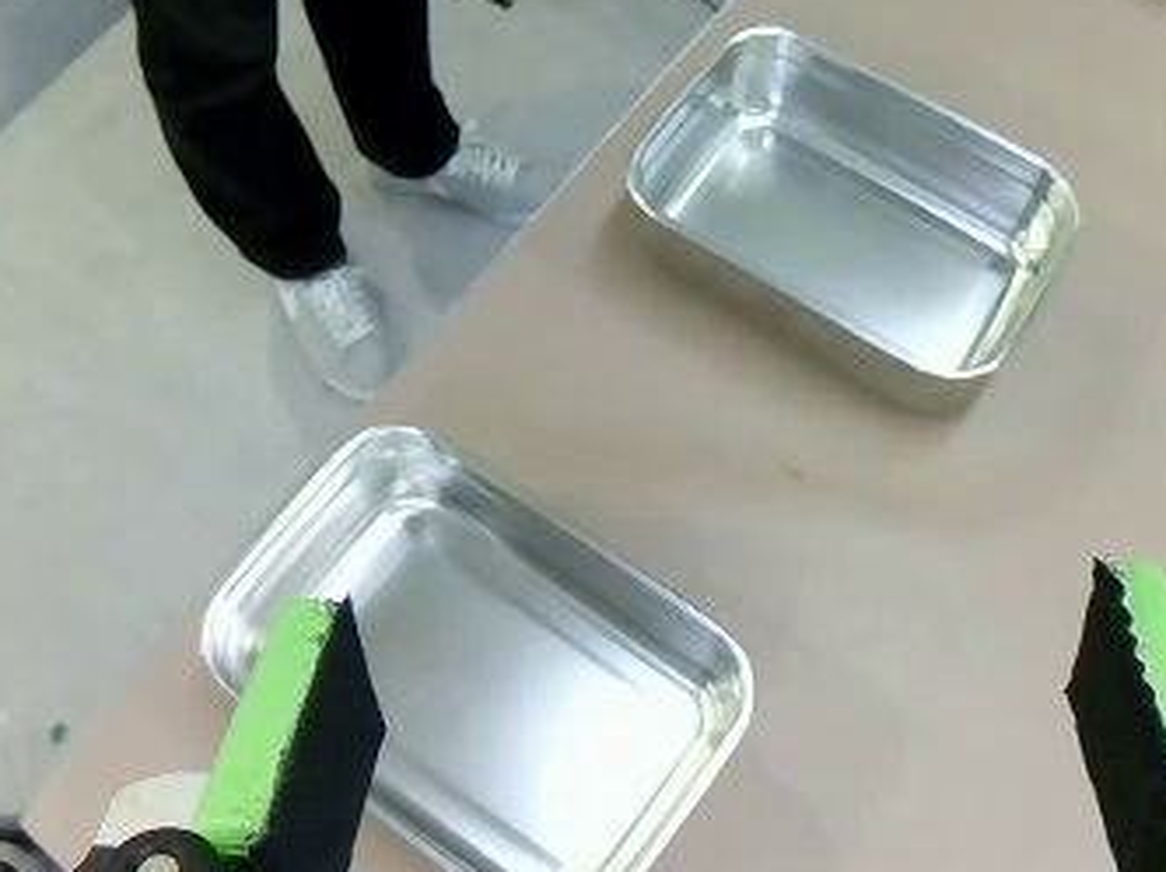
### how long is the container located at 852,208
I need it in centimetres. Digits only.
18.7

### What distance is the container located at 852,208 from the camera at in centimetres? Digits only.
59.9

